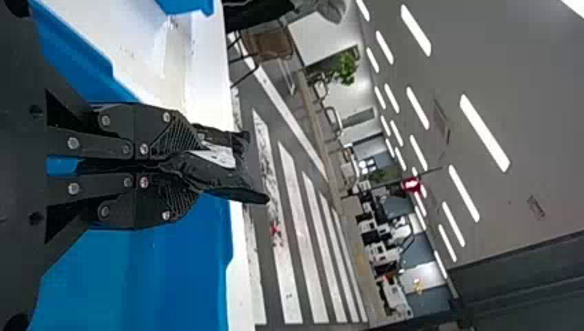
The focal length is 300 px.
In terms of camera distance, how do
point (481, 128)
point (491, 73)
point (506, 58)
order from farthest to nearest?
point (481, 128)
point (491, 73)
point (506, 58)

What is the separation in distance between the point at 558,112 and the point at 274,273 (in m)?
2.91

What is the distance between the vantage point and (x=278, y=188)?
11.010 ft

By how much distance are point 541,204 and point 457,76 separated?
2.03 metres

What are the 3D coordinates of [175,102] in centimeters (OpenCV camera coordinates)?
(-18.2, -9.2, 44.9)

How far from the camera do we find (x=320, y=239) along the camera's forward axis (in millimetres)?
4316

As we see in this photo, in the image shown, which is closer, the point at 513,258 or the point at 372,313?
the point at 513,258

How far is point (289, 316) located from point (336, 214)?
4.18 meters

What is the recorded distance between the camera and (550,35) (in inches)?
97.91

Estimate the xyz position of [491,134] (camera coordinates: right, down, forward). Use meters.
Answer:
(2.615, -0.399, 3.996)

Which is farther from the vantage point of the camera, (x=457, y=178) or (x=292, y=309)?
(x=457, y=178)

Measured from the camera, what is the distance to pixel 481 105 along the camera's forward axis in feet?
13.04

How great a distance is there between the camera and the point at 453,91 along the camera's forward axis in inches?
183.48

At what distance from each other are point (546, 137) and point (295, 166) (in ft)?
9.66

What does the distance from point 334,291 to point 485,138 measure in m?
2.98

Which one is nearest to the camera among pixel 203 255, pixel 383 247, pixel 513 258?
pixel 203 255

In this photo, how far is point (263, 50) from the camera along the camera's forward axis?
8.206ft

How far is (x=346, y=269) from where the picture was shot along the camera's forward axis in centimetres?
530.4

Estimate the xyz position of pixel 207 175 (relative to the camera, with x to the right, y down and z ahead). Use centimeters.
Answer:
(-5.5, 0.7, 18.3)

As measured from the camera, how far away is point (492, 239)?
206.09 inches

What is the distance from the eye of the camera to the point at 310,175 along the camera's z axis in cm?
536.6

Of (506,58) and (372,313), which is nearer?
(506,58)

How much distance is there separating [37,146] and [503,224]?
5635mm
